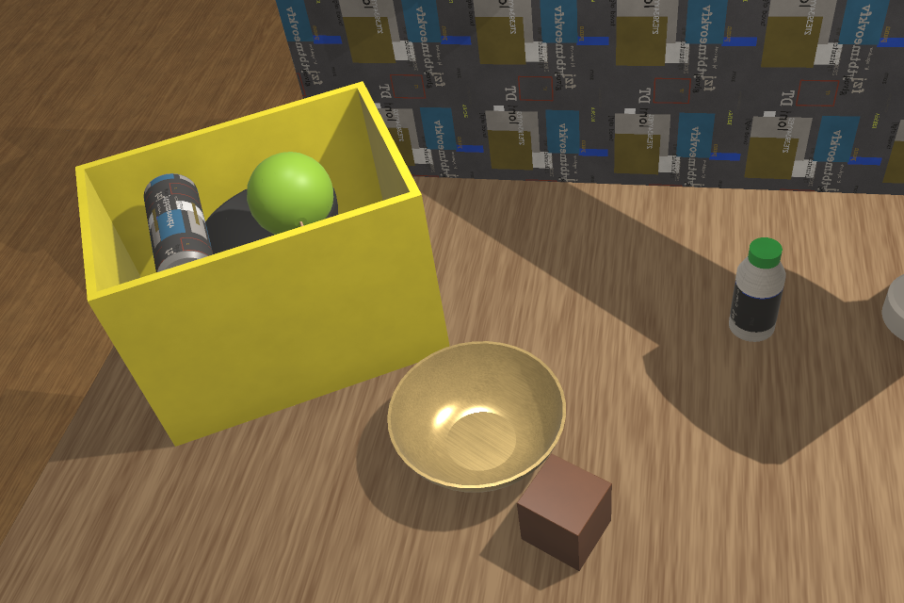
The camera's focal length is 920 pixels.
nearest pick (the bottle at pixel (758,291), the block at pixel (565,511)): The block.
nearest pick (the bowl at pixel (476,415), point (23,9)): The bowl at pixel (476,415).
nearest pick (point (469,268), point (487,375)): Point (487,375).
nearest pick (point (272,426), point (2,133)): Point (272,426).
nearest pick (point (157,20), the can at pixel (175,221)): The can at pixel (175,221).
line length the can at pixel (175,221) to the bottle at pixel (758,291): 0.558 m.
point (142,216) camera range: 0.963 m.
